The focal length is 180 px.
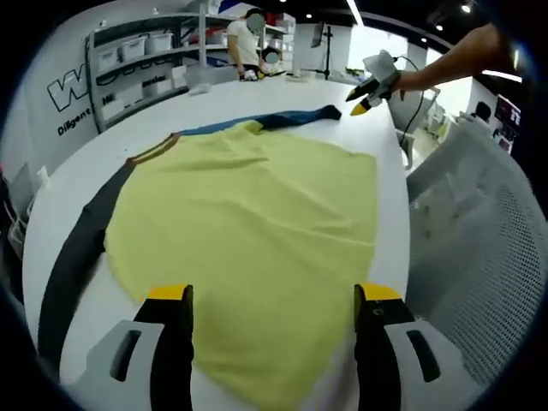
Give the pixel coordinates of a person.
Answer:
[248,47]

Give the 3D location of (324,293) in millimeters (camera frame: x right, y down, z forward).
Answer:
(37, 71, 130)

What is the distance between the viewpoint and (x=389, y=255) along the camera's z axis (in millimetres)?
153

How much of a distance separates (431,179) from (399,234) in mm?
143

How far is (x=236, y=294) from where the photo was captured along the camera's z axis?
0.419 ft

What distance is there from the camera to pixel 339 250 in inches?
6.26

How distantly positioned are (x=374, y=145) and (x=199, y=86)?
0.972m

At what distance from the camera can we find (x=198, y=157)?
26.3 cm

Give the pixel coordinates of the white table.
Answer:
[77,180]

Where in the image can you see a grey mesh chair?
(479,248)

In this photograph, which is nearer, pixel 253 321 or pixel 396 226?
pixel 253 321

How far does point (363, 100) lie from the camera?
0.361 meters

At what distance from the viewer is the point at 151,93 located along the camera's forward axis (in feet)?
5.147

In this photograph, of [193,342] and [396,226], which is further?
[396,226]

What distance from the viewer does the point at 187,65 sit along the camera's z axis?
6.538 feet

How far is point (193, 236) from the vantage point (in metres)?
0.164

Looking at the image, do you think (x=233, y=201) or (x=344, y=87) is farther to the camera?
(x=344, y=87)

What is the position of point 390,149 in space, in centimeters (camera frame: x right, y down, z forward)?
(24.6, -12.1, 33.1)

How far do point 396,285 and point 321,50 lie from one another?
5.412 m

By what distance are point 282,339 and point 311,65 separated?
531.1 cm
